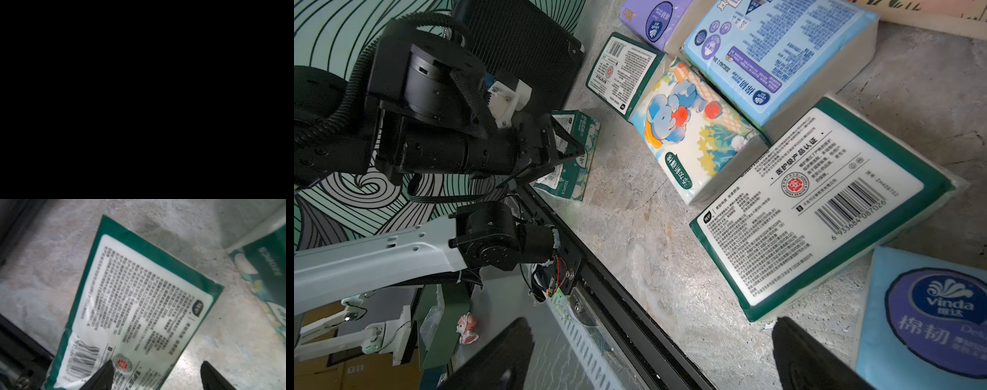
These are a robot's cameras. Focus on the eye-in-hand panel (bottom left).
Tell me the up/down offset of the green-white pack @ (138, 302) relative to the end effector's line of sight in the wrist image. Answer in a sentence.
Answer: It's 2 inches up.
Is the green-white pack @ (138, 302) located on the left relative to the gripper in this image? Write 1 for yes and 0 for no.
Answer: 1
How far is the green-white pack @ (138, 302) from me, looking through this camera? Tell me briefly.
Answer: About 3 inches from the camera.
